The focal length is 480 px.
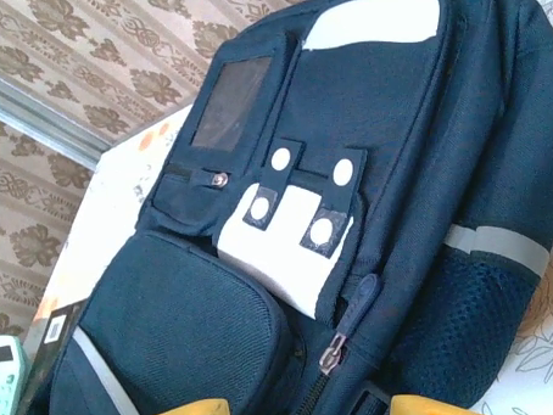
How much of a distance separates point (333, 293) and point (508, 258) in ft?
0.259

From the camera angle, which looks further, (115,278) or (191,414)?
(115,278)

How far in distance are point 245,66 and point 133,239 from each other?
0.167 meters

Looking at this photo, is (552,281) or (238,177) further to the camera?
(238,177)

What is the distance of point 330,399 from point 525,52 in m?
0.179

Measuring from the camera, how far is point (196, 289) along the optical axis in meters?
0.292

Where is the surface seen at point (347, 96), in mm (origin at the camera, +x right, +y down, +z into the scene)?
(41, -62, 272)

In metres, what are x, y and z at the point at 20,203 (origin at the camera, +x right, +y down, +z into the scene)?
(-0.383, -0.004, 0.733)

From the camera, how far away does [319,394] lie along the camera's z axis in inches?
7.97

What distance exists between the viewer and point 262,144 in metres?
0.327

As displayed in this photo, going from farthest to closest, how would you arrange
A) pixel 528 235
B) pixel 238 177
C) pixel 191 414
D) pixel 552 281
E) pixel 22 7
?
1. pixel 22 7
2. pixel 238 177
3. pixel 552 281
4. pixel 528 235
5. pixel 191 414

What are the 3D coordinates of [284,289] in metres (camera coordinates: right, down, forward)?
(0.004, 0.043, 0.249)

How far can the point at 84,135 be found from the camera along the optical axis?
2.589 ft

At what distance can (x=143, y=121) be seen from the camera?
737 millimetres

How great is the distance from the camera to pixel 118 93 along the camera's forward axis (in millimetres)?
688

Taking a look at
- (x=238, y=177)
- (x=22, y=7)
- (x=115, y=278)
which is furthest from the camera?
(x=22, y=7)

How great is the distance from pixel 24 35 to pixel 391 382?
633mm

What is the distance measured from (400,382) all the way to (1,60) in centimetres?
70.5

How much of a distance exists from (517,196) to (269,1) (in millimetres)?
378

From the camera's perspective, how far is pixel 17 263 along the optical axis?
71.6cm

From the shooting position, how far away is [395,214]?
217 millimetres

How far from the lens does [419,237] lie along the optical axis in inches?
7.93

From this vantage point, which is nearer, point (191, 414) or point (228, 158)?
point (191, 414)
